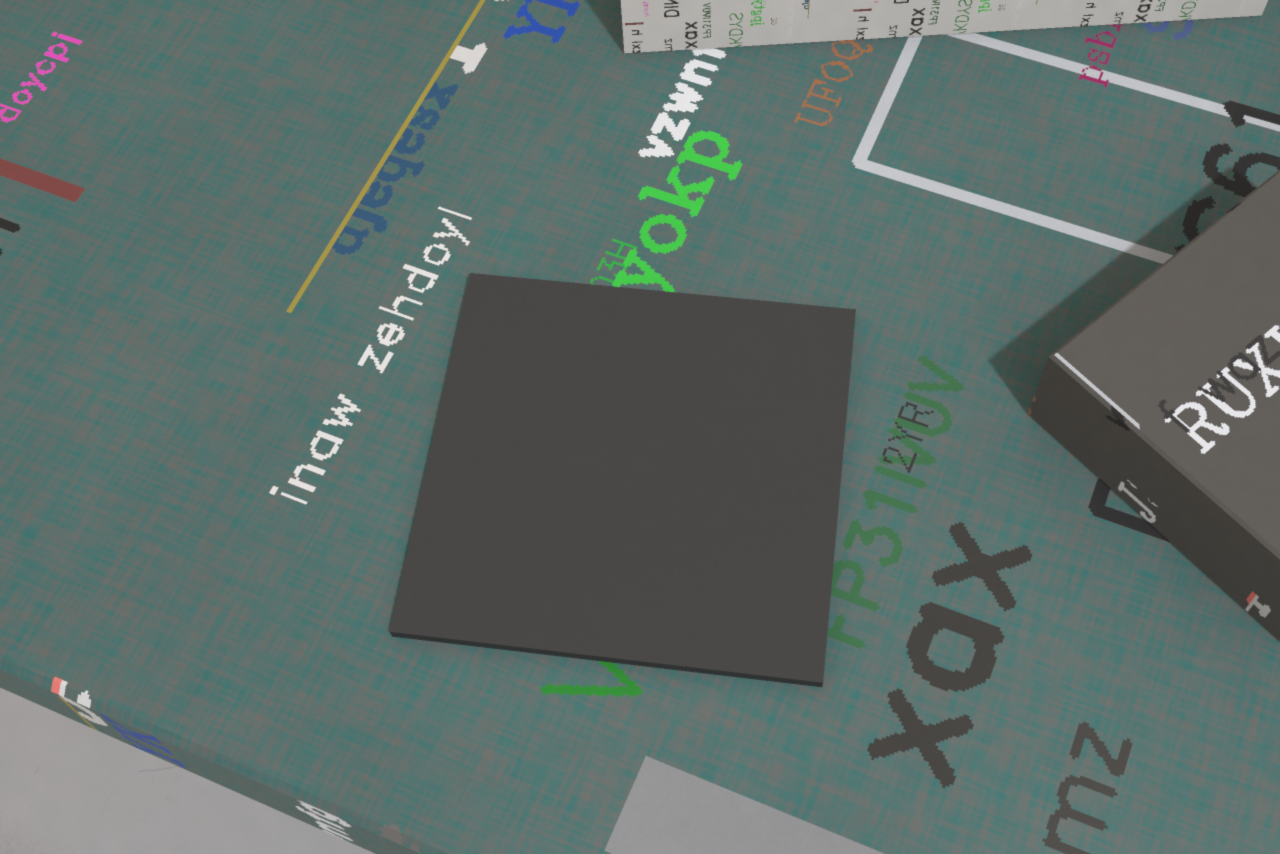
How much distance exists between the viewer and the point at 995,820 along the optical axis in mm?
332

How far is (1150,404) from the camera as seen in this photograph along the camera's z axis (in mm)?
346

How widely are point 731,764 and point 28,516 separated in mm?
173

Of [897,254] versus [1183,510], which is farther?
[897,254]

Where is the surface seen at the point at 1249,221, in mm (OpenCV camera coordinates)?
(139, -47, 367)

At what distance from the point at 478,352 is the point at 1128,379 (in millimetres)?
150

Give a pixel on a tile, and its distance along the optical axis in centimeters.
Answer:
(634, 480), 36.9 centimeters

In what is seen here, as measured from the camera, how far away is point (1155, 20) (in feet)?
1.41

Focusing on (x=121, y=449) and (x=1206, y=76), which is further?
(x=1206, y=76)

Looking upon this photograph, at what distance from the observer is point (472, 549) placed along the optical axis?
36.3 cm

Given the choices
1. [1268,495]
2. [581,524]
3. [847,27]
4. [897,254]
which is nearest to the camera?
[1268,495]

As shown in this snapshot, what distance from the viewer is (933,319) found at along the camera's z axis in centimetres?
39.0

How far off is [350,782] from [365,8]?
0.22m

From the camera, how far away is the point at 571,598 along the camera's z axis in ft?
1.17

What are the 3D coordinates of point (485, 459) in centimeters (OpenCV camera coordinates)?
(-3.6, 0.8, 37.3)

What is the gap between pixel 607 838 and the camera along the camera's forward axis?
1.094 ft

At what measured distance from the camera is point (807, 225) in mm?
405

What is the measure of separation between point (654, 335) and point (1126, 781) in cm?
14.7
